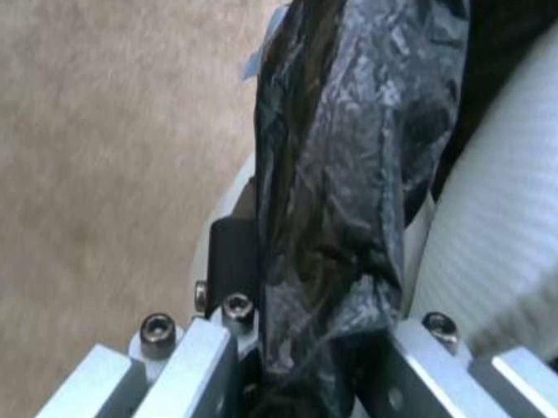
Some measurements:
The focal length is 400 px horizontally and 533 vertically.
Q: Kindly provide the distance between the point at (77, 314) and the point at (207, 200).
A. 7.0 inches
B. 4.3 inches
A: A
Q: Can you tell how far the point at (351, 257) is from the camera?
A. 11.8 inches
B. 3.4 inches
C. 6.3 inches
A: B
Q: I want to know how far the point at (226, 339) is from the camera.
A. 12.1 inches
B. 23.0 inches
C. 6.4 inches
D. 3.4 inches
A: D
Q: Please tell me the depth of the point at (77, 314) as seen from the camera.
A. 15.0 inches
B. 29.9 inches
A: A
Q: Is the point at (64, 98) further away from the camera than the point at (280, 281)?
A. Yes
B. No
A: A
Q: How much further away from here is the point at (207, 200) than the point at (158, 346)?
A. 15.7 inches
B. 7.8 inches
A: A
